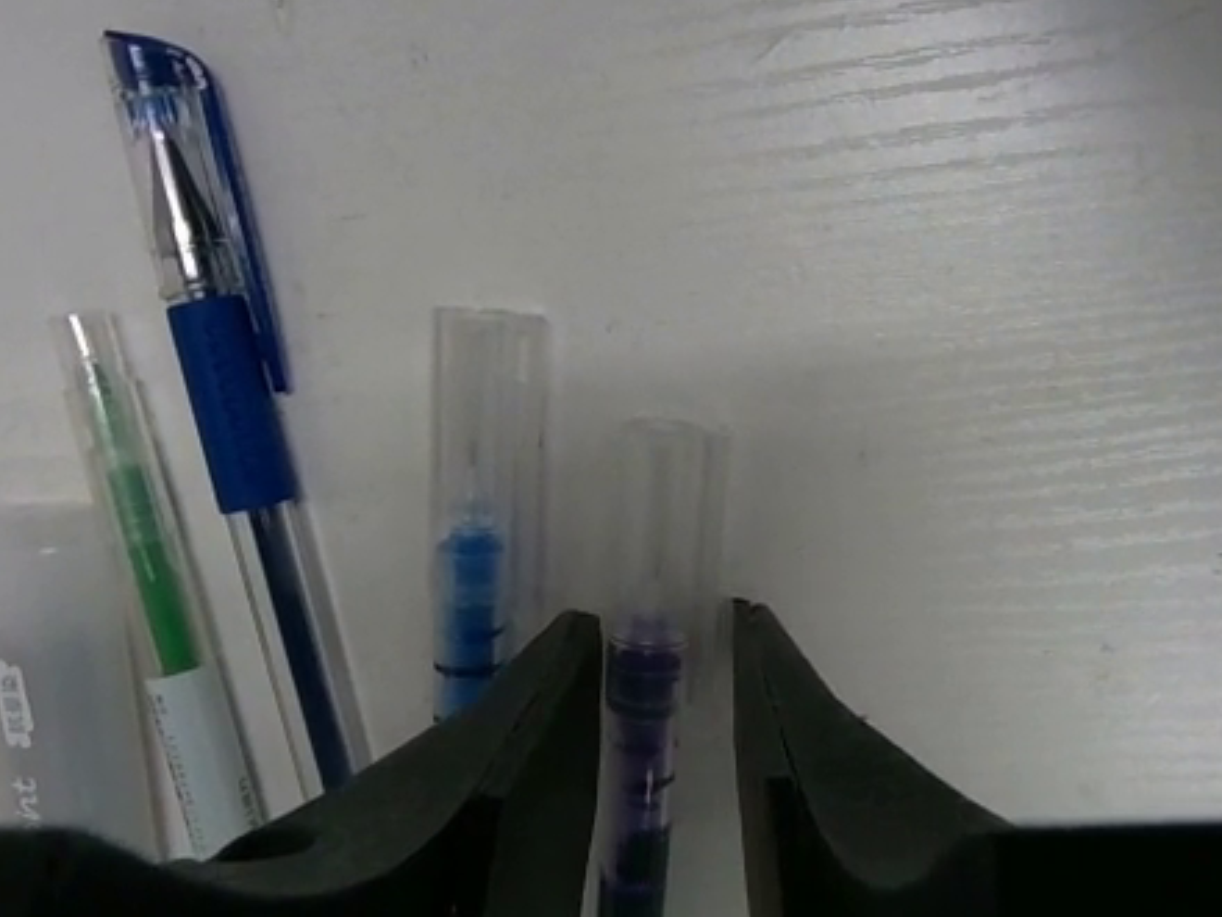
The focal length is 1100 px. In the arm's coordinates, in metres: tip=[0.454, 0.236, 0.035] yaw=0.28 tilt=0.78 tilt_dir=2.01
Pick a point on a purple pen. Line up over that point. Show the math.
Purple pen: at (667, 512)
Where the gripper would land: (673, 622)
Offset right in the picture ≈ -0.001 m
Offset up in the picture ≈ 0.015 m
Picture right, in the arm's axes = (cos(yaw), sin(yaw)) = (cos(0.28), sin(0.28)) = (0.961, 0.276)
Picture up, in the arm's axes = (-sin(yaw), cos(yaw)) = (-0.276, 0.961)
Move = offset right × picture right + offset up × picture up = -0.001 × (0.961, 0.276) + 0.015 × (-0.276, 0.961) = (-0.005, 0.014) m
New position = tip + move = (0.454, 0.236) + (-0.005, 0.014) = (0.449, 0.250) m
Length of the move = √((-0.005)² + 0.014²) = 0.015 m
Lined up already (within 0.02 m)? 0.015 < 0.02, so yes
